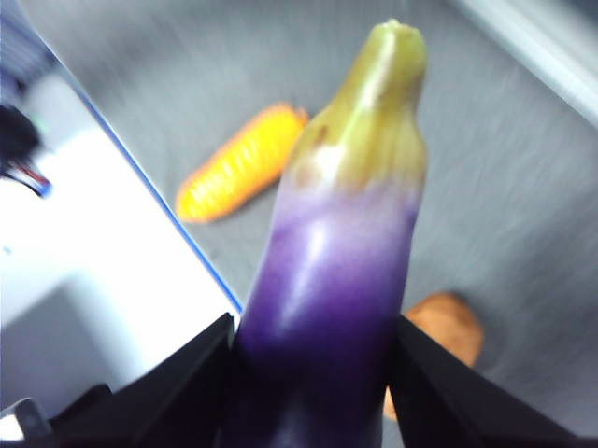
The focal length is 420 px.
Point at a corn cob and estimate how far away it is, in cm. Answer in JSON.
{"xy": [240, 163], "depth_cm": 34.9}
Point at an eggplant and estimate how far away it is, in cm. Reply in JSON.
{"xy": [327, 280], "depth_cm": 9.3}
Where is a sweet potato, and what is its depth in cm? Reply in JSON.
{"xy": [448, 326], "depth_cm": 29.6}
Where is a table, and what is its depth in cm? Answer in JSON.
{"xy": [522, 186], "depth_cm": 33.4}
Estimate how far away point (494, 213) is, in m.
0.334
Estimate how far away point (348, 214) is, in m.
0.096
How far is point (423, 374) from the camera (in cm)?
8.4
